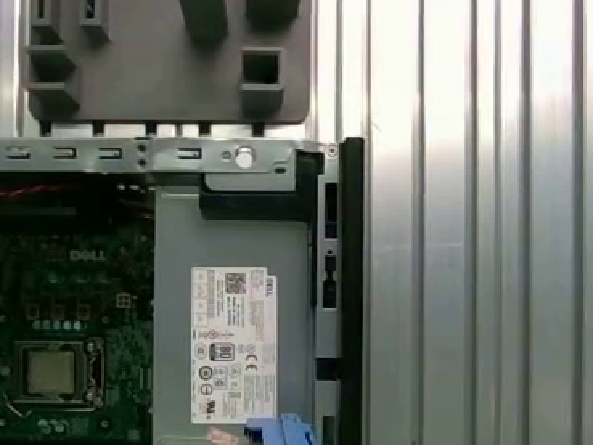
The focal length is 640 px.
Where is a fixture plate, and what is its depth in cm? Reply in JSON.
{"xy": [166, 26], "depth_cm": 46.6}
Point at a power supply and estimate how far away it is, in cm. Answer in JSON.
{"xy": [232, 344], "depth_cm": 31.4}
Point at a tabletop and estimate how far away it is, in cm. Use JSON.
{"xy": [479, 235], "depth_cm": 47.1}
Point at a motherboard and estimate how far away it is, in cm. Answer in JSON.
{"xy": [13, 331], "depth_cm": 45.5}
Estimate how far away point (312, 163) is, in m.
0.305
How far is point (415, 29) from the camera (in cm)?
47.2
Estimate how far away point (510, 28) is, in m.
0.471
